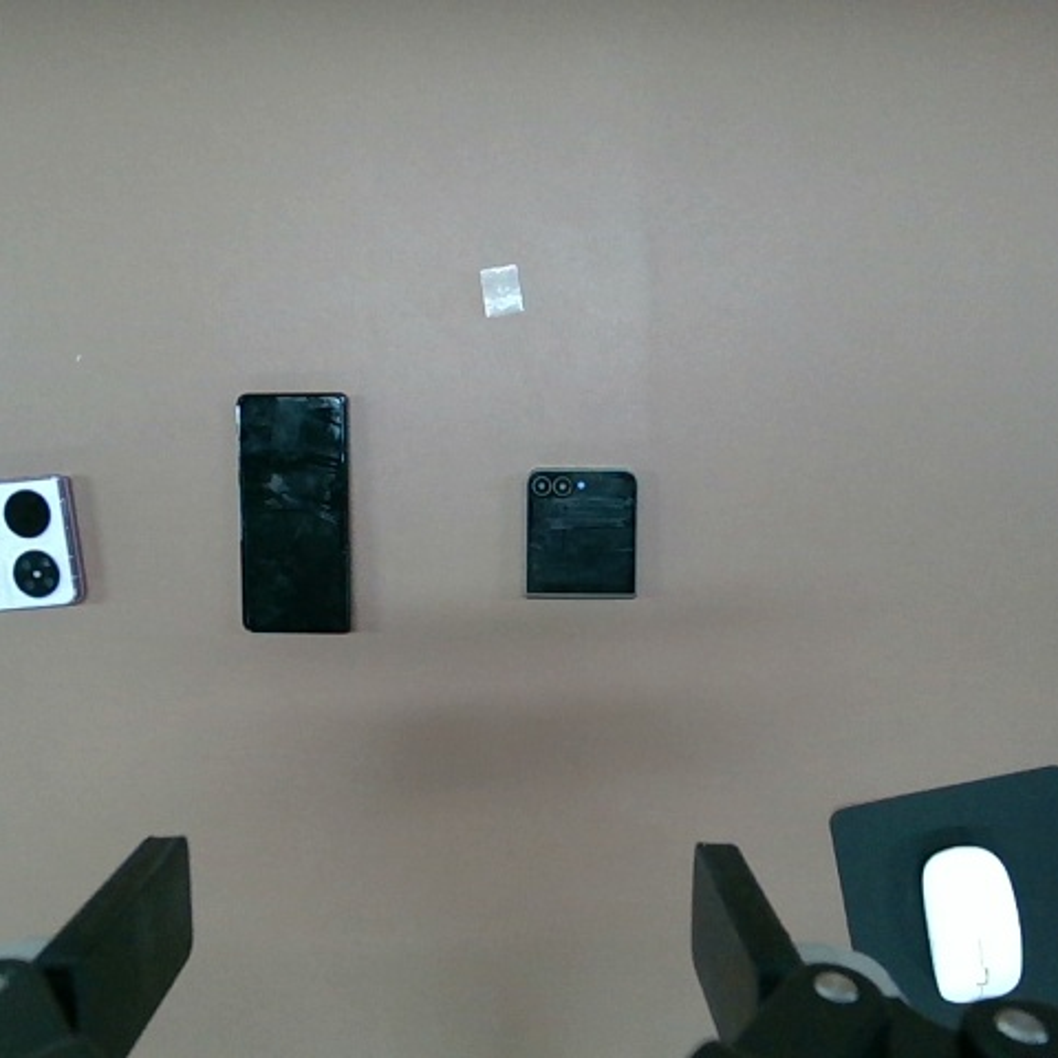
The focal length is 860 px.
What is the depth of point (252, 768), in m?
0.58
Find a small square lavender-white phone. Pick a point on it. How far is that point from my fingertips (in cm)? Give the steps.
Where the fingertips would meet: pixel (444, 861), depth ≈ 16.4 cm
Small square lavender-white phone: pixel (18, 541), depth ≈ 55.7 cm
Forward = object depth − fingertip depth = 55.7 − 16.4 = 39.3 cm
Right of the fingertips ≈ -30.5 cm
Down from the fingertips ≈ -6.1 cm
Total distance = √(forward² + right² + down²) = √(39.3² + (-30.5)² + (-6.1)²) = 50.1 cm
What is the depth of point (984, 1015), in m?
0.10
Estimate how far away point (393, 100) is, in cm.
52.3
